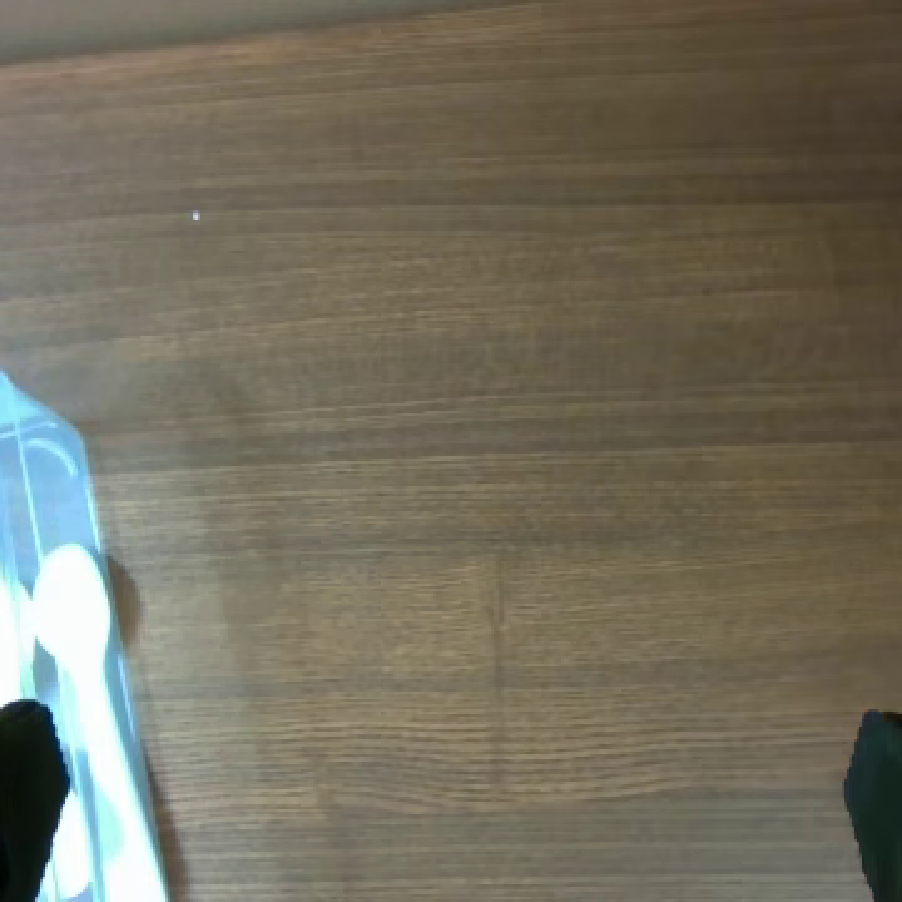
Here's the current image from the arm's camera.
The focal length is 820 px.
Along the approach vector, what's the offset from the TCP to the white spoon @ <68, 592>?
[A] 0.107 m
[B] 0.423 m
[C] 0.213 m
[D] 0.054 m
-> C
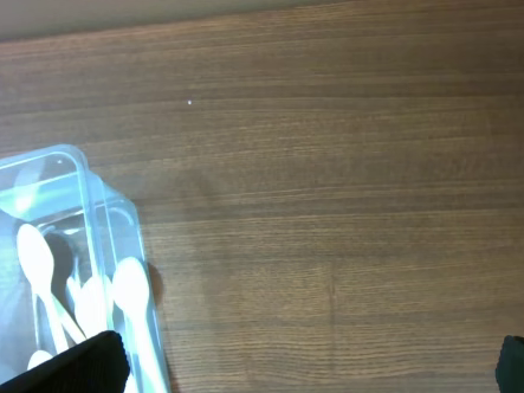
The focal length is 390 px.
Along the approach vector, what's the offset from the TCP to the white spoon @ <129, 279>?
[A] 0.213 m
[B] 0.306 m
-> A
